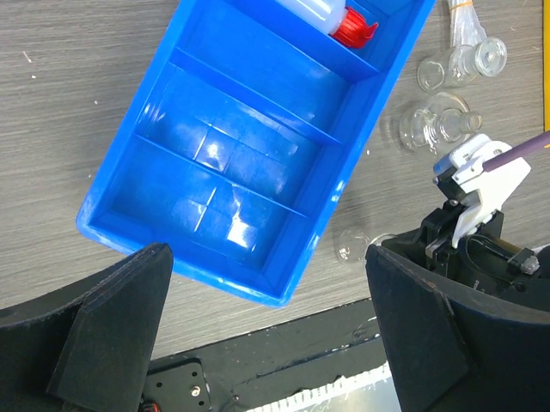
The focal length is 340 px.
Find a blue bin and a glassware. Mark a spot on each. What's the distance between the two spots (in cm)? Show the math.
Blue bin: at (249, 122), depth ≈ 36.9 cm
Glassware: at (453, 68), depth ≈ 37.4 cm
Offset across the image ≈ 23.6 cm
Depth offset = 37.4 − 36.9 = 0.5 cm
Total distance = √(offset across the image² + depth offset²) = √(23.6² + 0.5²) = 23.6 cm
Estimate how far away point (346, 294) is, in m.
0.439
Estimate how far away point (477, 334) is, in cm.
6.9
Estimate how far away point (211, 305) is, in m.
0.392
